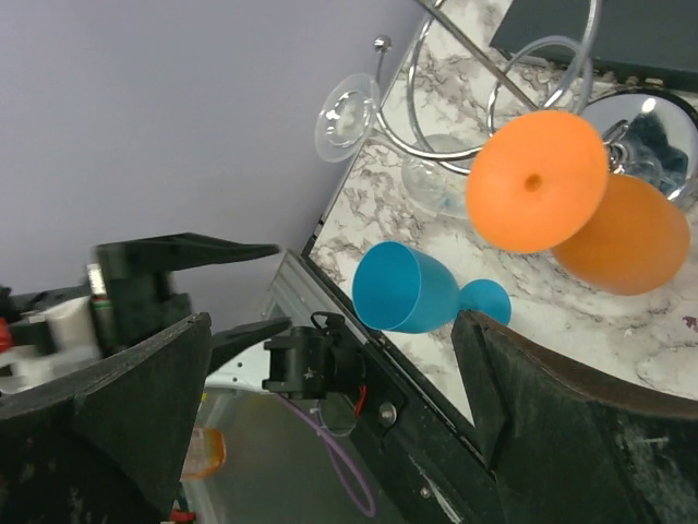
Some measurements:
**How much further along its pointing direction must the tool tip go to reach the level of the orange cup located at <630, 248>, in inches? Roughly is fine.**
4 inches

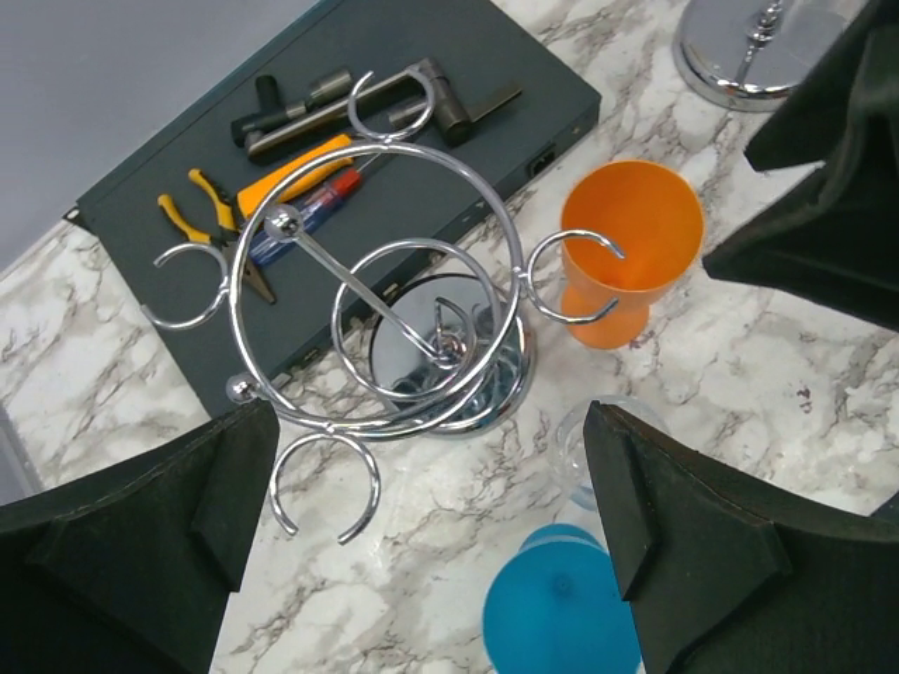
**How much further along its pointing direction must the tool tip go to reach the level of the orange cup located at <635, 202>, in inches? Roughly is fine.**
9 inches

